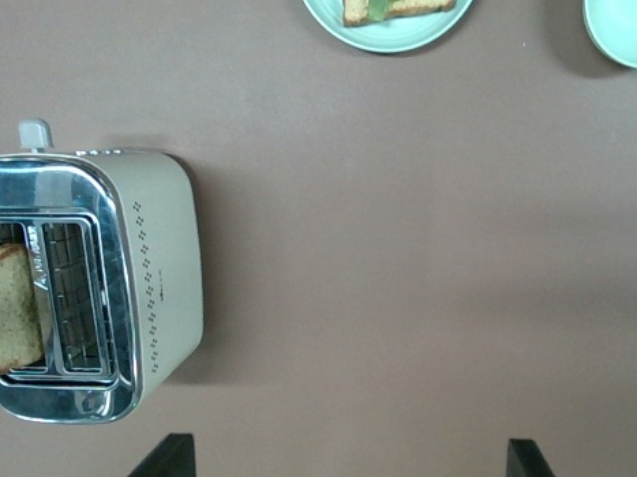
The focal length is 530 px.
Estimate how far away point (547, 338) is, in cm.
63.9
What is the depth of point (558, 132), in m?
0.583
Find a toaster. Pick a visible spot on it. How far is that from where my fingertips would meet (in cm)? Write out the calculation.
Where the fingertips would meet: at (351, 467), depth: about 16.4 cm
Toaster: at (102, 220), depth: about 44.9 cm
Ahead = object depth - fingertip depth = 44.9 - 16.4 = 28.5 cm
Right of the fingertips: about -23.1 cm
Down from the fingertips: about -10.3 cm
Total distance = sqrt(ahead^2 + right^2 + down^2) = sqrt(28.5^2 + (-23.1)^2 + (-10.3)^2) = 38.1 cm
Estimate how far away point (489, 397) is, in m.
0.659
